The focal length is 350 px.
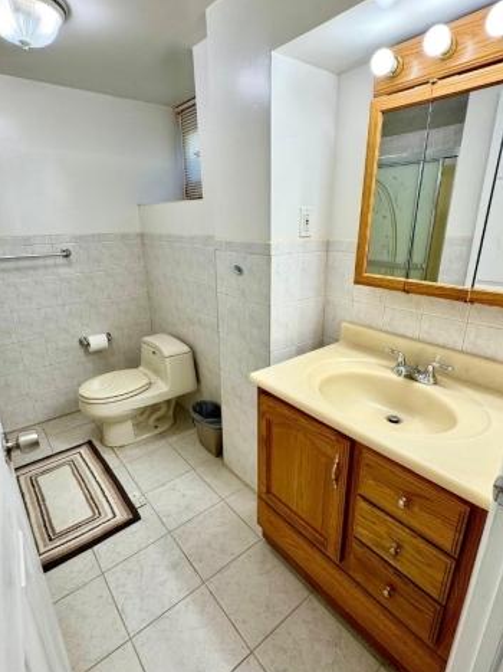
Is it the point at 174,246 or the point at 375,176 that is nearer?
the point at 375,176

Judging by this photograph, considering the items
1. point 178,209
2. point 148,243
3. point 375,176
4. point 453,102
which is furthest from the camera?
point 148,243

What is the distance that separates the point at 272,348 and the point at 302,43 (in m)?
1.10

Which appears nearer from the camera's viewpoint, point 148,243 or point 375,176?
point 375,176

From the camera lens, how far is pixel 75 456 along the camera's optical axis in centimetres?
220

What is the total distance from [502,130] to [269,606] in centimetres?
182

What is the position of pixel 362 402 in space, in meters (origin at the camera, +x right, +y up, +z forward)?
(0.43, -0.26, 1.36)

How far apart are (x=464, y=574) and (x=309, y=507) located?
0.52 meters

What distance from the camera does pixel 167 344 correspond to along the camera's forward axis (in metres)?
2.38

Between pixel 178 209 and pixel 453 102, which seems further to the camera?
pixel 178 209

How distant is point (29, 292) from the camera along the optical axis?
231cm

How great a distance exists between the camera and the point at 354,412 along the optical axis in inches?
50.1

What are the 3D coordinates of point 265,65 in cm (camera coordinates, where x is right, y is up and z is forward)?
(5, 96, 125)

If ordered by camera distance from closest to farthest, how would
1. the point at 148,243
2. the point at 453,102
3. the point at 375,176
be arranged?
the point at 453,102 → the point at 375,176 → the point at 148,243

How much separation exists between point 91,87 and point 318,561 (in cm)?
280

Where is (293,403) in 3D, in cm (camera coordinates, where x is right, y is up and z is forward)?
(14, -23, 118)

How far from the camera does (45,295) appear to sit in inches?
93.1

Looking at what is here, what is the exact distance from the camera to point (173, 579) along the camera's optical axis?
4.78 feet

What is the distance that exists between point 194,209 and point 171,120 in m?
1.03

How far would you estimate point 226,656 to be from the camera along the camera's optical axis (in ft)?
3.92

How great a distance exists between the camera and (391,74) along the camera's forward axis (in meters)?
1.22

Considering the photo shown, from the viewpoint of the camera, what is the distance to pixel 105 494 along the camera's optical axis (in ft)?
6.29

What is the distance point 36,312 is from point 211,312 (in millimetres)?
1213
